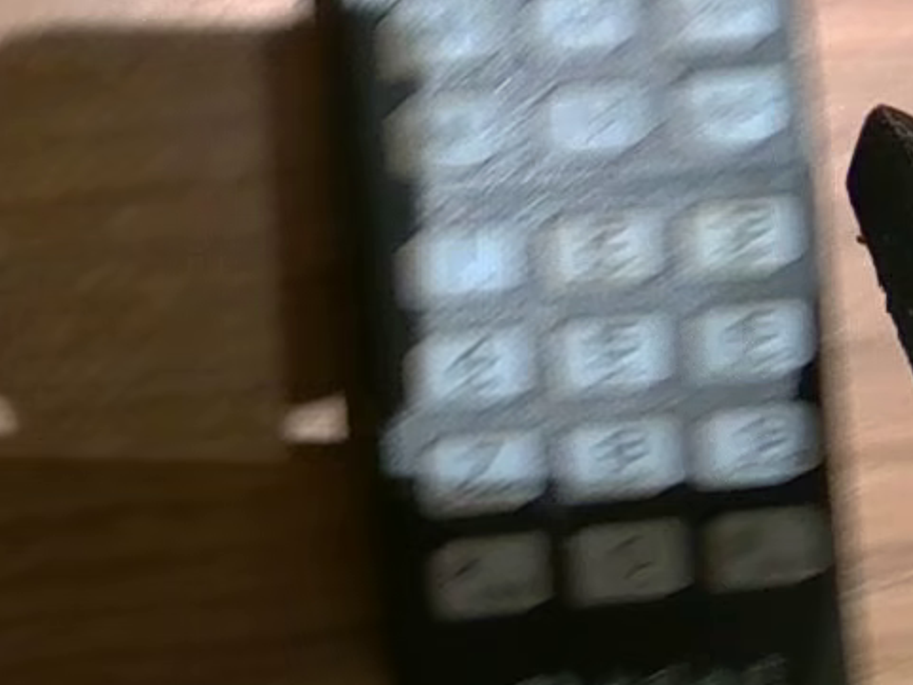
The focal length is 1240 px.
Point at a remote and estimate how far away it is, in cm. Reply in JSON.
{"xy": [558, 6], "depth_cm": 13.1}
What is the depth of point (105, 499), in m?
0.141
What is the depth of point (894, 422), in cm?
14.8
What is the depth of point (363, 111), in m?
0.130
